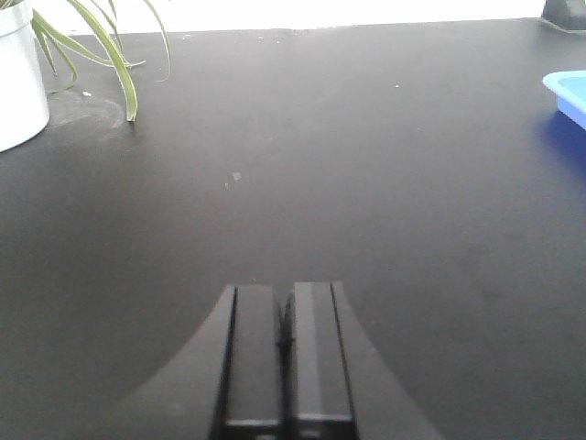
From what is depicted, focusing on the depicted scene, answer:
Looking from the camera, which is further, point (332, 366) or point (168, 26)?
point (168, 26)

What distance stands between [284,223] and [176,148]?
166mm

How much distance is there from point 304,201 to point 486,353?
177 mm

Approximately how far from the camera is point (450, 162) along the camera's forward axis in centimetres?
41.6

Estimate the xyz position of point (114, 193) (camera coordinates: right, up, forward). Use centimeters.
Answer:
(-14.7, 0.6, 39.4)

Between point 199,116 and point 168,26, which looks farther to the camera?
point 168,26

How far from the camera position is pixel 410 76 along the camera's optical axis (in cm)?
59.3

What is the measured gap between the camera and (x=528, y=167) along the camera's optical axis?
0.41m

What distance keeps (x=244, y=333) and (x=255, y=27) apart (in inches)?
31.26

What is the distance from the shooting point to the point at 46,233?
0.35m

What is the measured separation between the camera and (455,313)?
27.6cm

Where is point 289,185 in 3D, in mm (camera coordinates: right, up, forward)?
(5, 14, 396)

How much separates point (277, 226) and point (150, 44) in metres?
0.53

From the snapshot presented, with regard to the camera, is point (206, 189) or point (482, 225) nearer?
point (482, 225)

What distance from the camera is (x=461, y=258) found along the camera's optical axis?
0.32m

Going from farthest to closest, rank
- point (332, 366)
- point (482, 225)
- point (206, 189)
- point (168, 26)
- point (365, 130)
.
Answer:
1. point (168, 26)
2. point (365, 130)
3. point (206, 189)
4. point (482, 225)
5. point (332, 366)

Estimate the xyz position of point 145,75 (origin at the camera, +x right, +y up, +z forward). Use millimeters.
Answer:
(-195, 176, 635)

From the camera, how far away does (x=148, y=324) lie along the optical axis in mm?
277

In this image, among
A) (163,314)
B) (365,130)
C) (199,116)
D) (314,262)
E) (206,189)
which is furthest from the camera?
(199,116)

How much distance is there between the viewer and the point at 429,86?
0.56 m

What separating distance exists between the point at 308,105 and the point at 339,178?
0.16m

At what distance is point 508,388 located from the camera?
9.28 inches

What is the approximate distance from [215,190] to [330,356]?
316mm
